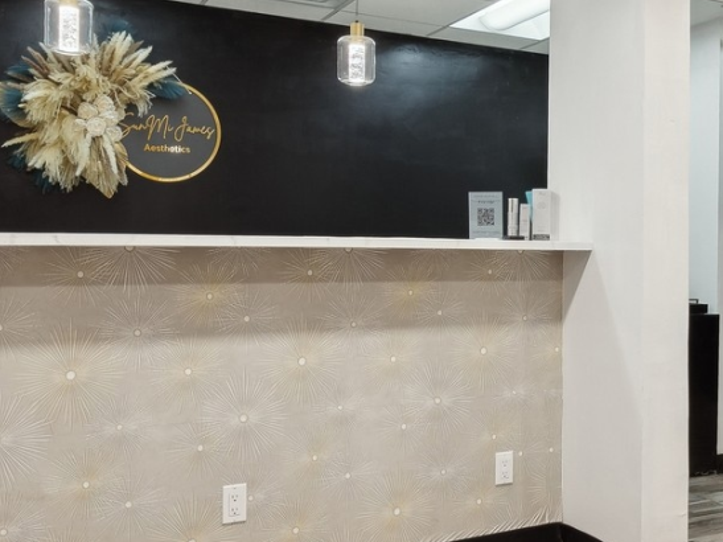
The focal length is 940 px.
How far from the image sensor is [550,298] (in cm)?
375

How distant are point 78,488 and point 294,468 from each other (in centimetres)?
67

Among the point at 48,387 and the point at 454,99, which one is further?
the point at 454,99

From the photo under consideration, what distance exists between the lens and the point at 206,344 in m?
3.25

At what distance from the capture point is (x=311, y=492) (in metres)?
3.40

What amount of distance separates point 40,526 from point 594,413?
1.90 meters

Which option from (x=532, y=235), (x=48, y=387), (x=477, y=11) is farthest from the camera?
(x=477, y=11)

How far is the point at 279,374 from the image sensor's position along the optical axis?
3.34 meters

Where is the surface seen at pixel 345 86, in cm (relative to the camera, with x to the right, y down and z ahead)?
(-6, -109, 565)

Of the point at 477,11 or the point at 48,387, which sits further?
the point at 477,11

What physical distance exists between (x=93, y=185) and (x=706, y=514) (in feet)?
11.3

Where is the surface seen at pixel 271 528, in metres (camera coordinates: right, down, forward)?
(-0.27, 0.87, 3.35)

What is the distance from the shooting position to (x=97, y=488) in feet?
10.3

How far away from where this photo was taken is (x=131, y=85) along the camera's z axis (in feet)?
16.7

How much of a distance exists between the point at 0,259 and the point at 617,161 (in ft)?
6.74

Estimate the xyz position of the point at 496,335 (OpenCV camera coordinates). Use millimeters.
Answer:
(544, 250, 3670)

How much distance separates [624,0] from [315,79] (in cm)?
254

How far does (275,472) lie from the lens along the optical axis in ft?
11.0

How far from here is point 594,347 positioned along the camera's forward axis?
11.7ft

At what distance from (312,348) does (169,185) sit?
7.16 ft

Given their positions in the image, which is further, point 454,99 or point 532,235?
point 454,99

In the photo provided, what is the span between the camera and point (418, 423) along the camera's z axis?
3556 millimetres

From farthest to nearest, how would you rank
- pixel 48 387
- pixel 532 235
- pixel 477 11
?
pixel 477 11, pixel 532 235, pixel 48 387
